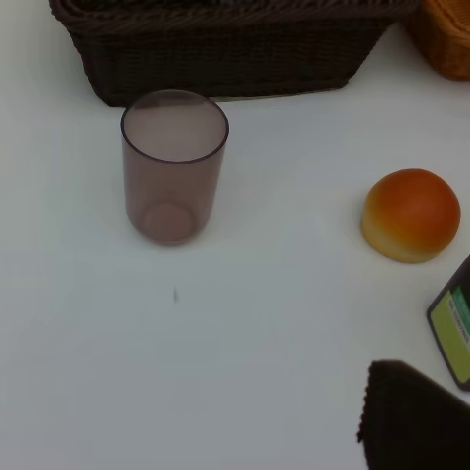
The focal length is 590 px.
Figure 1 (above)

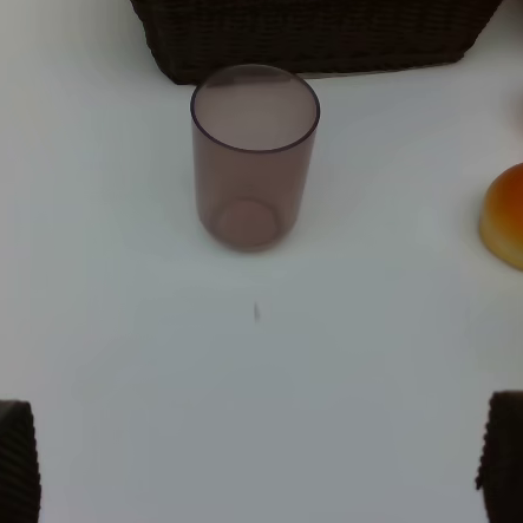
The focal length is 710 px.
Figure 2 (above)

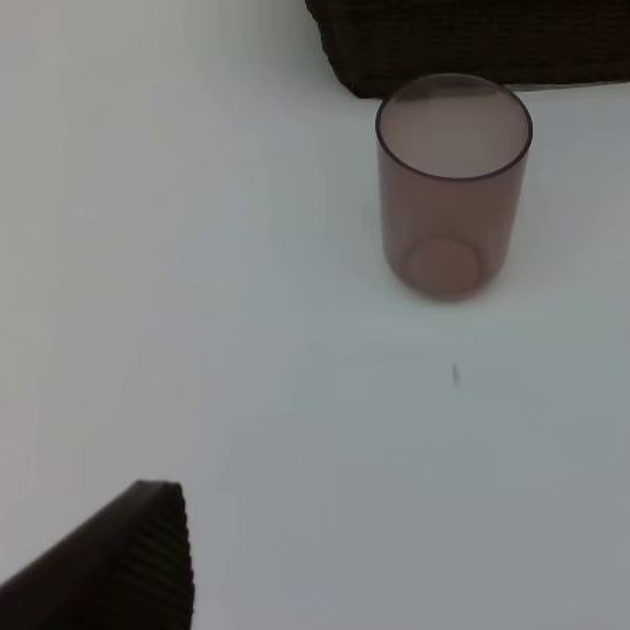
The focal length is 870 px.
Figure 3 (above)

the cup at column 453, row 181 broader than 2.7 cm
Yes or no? Yes.
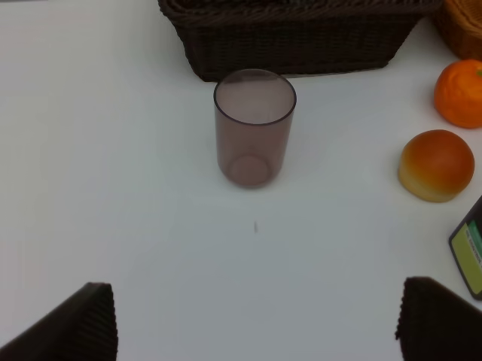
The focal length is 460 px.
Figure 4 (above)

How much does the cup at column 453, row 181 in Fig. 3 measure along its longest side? 10.7 cm.
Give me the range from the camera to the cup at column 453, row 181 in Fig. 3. 35.2 cm.
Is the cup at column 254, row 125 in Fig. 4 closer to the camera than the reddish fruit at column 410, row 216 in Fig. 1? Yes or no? Yes.
